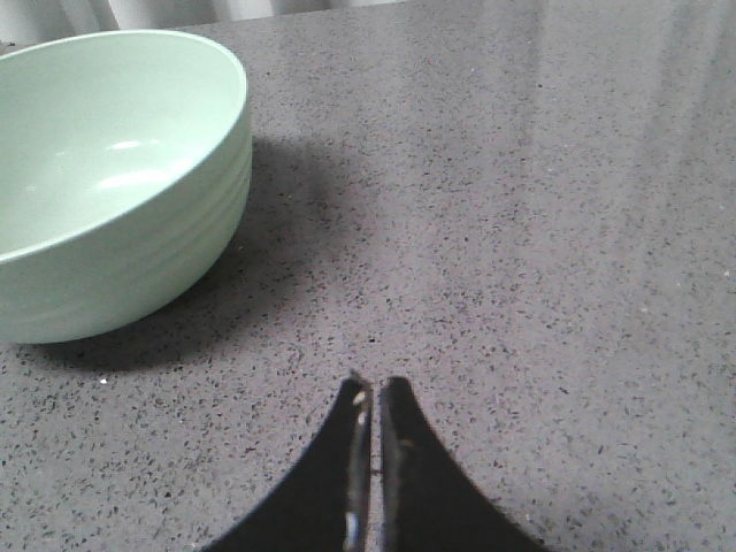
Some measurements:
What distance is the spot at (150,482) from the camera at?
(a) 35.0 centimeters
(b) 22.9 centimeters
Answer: (b)
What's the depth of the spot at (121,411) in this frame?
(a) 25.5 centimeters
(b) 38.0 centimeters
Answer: (a)
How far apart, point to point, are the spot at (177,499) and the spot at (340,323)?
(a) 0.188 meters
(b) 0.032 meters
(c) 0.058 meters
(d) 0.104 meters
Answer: (d)
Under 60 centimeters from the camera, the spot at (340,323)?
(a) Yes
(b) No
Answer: (a)
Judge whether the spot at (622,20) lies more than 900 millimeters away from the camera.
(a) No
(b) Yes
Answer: (a)
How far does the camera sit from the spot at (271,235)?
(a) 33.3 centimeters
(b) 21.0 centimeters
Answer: (a)
